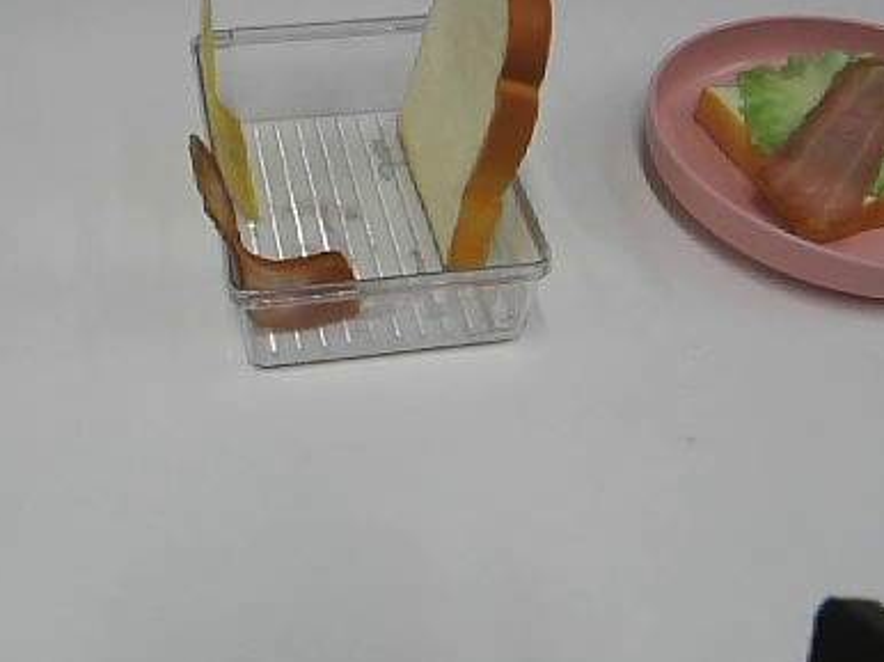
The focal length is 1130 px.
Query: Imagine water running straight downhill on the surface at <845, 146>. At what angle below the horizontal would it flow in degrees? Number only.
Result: 5
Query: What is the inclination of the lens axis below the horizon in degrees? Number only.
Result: 46
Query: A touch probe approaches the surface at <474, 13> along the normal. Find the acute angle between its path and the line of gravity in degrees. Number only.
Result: 82
